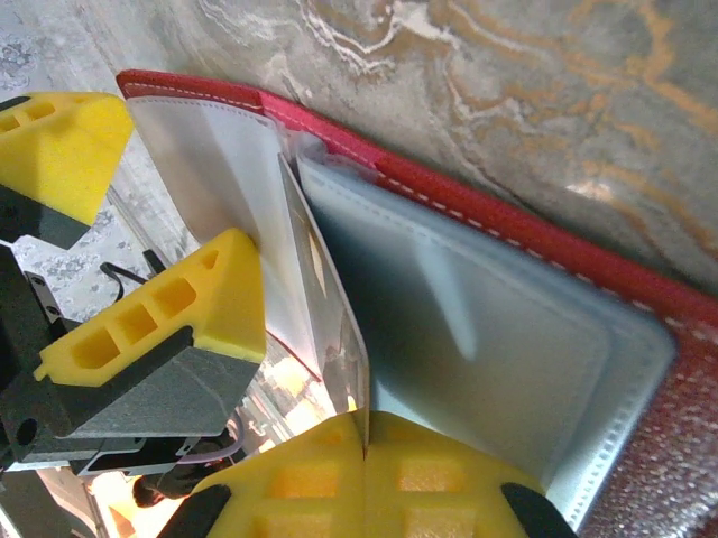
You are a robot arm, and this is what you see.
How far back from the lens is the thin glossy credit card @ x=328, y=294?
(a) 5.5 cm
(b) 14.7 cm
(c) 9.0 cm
(c) 9.0 cm
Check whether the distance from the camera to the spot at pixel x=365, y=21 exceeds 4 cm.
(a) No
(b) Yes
(b) Yes
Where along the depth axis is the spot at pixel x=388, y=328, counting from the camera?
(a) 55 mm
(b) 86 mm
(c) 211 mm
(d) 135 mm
(b) 86 mm
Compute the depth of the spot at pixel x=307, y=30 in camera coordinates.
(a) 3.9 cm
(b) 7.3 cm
(b) 7.3 cm
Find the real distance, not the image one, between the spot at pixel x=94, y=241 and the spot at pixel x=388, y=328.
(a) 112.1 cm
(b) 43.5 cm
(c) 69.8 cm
(c) 69.8 cm
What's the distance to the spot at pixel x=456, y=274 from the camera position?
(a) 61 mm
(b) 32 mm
(a) 61 mm
